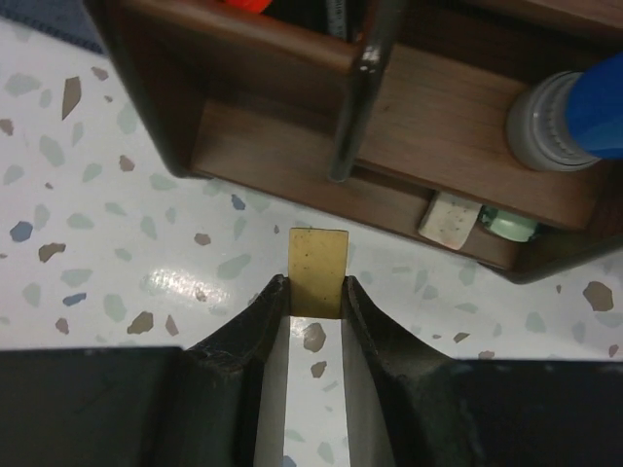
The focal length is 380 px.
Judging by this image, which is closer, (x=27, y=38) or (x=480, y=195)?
(x=480, y=195)

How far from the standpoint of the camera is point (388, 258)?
0.235 metres

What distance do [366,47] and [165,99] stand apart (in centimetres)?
8.9

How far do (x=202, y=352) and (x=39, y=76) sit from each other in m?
0.248

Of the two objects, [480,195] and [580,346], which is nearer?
[480,195]

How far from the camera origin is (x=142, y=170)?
23.5 centimetres

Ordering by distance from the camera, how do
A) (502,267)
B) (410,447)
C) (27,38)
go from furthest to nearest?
(27,38), (502,267), (410,447)

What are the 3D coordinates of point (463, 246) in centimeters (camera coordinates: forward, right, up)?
(18.7, 7.1, -0.4)

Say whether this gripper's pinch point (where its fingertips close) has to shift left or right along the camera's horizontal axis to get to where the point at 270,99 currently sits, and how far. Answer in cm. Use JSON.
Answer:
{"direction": "left", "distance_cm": 2.2}

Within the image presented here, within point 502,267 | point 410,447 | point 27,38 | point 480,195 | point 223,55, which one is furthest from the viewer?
point 27,38

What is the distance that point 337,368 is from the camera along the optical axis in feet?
0.796

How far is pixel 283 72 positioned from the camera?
4.72 inches

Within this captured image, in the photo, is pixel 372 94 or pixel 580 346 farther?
pixel 580 346

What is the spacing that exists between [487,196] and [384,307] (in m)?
0.113

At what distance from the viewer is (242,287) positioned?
24.0cm

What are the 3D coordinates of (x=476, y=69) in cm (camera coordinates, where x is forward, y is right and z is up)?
(13.7, 5.7, 6.1)

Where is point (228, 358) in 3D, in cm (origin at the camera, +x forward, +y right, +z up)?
(7.2, -1.7, -2.2)

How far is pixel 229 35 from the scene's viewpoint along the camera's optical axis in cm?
10.2

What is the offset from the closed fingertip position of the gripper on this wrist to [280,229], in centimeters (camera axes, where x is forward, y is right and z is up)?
(8.6, -2.2, 2.4)

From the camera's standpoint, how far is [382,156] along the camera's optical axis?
143mm

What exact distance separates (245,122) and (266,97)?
15mm

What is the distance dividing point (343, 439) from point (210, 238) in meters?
0.155

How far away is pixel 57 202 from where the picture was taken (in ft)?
0.782

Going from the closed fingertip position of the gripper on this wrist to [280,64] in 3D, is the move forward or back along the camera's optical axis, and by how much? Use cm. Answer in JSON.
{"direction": "back", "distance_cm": 3.8}

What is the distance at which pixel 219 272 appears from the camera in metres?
0.239

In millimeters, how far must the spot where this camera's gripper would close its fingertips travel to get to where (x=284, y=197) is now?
58

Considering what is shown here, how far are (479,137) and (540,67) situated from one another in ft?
0.103
